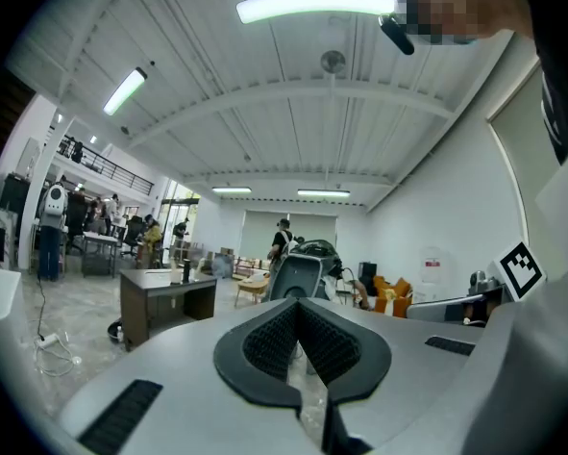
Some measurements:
Camera distance of the spot at pixel (213, 116)?
1.73 meters from the camera.
Which of these is closer to the viewer: the spot at pixel (246, 189) or the spot at pixel (325, 225)?
Looks like the spot at pixel (246, 189).
Tell me the distance from the viewpoint to the spot at pixel (221, 311).
That's 2.07 meters.
How far does the camera sit from the spot at pixel (238, 231)?
It's about 4.74 meters away.
